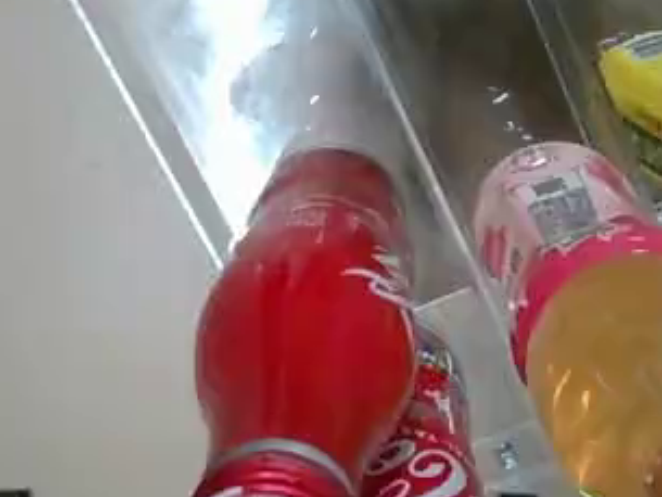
Measured from the camera, the point at <526, 244> is 0.280 meters away.
Measured from the camera, the point at <367, 185> is 0.261 meters away.
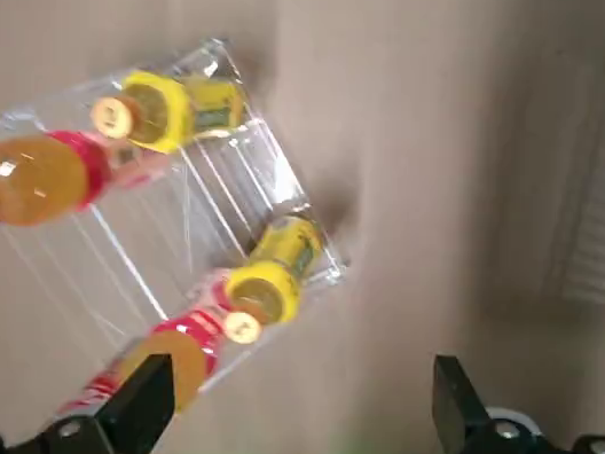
Measured from the camera, the point at <189, 359> is 0.373 meters away.
Measured from the camera, the point at <320, 14> is 0.474 meters away.
